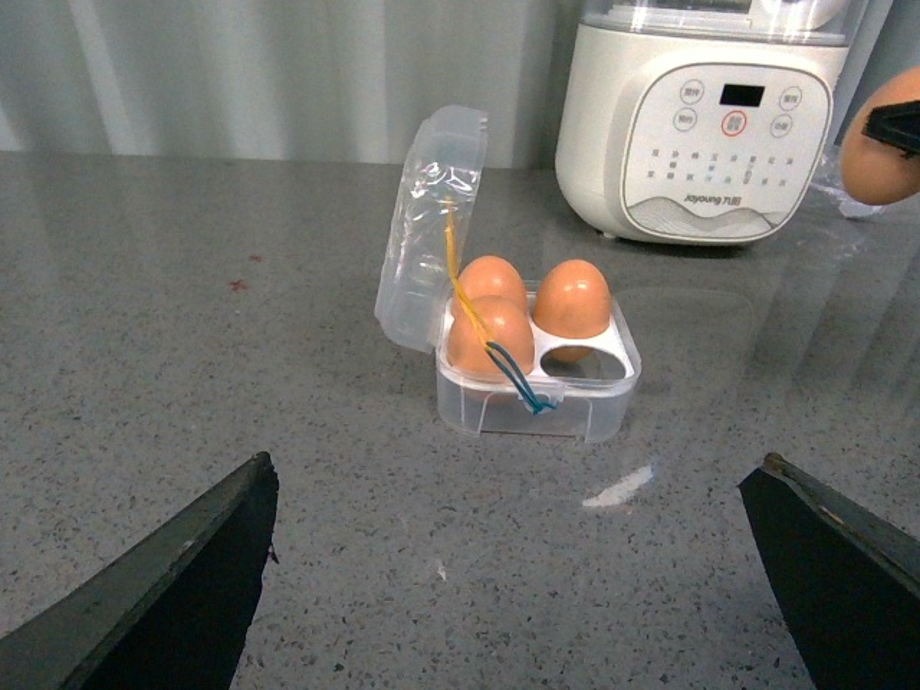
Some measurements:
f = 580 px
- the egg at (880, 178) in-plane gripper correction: Right by 17 centimeters, up by 1 centimeter.
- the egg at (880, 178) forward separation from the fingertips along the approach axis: 17 centimeters.
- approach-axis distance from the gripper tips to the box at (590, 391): 14 centimeters.
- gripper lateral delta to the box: Right by 5 centimeters.
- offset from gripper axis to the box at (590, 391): Shift 5 centimeters to the right and 7 centimeters down.
